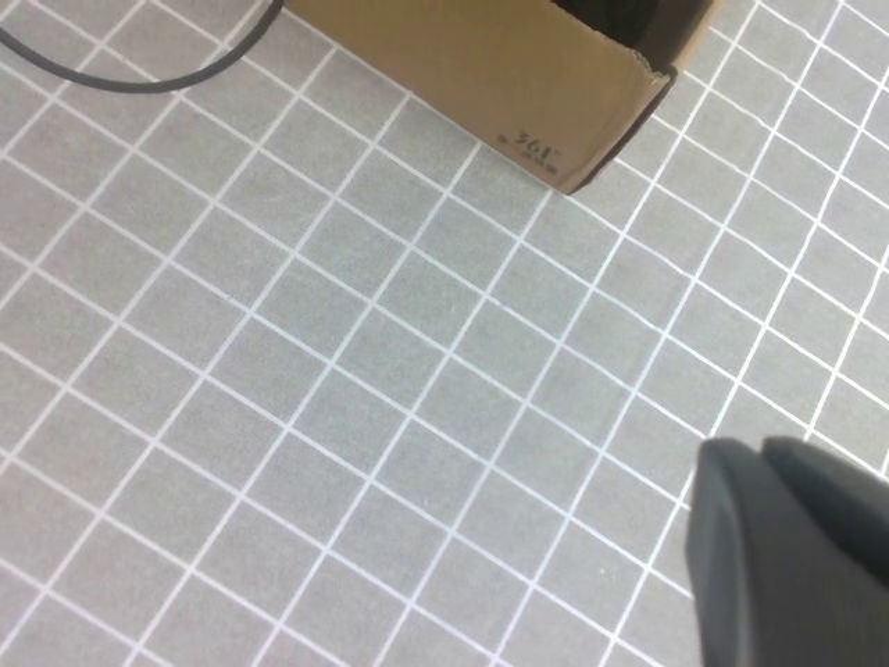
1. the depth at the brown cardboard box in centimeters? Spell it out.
forty centimetres
